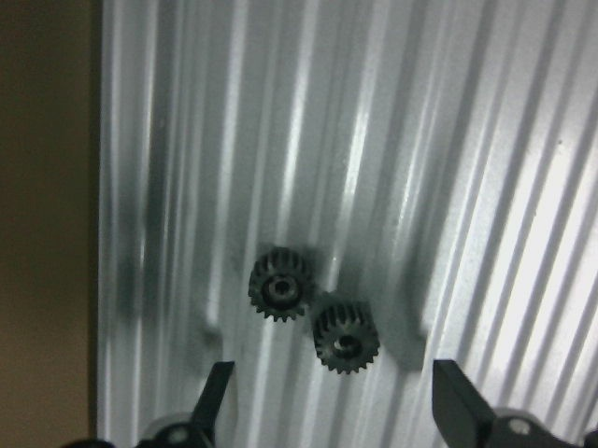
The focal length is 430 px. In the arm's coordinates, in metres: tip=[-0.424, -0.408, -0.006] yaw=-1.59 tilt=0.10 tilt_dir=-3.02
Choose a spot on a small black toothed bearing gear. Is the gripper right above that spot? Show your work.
Small black toothed bearing gear: pixel (281, 282)
Going straight down, the gripper lands at: (332, 380)
Offset right in the picture ≈ -0.018 m
Offset up in the picture ≈ 0.043 m
Picture right, in the arm's axes = (cos(yaw), sin(yaw)) = (cos(-1.59), sin(-1.59)) = (-0.019, -1.000)
Picture up, in the arm's axes = (-sin(yaw), cos(yaw)) = (1.000, -0.019)
Move = offset right * picture right + offset up * picture up = -0.018 * (-0.019, -1.000) + 0.043 * (1.000, -0.019) = (0.043, 0.017) m
New position = tip + move = (-0.424, -0.408) + (0.043, 0.017) = (-0.381, -0.391) m
Length of the move = sqrt(0.043^2 + 0.017^2) = 0.046 m
Lined up (within 0.02 m)? 0.046 >= 0.02, so no
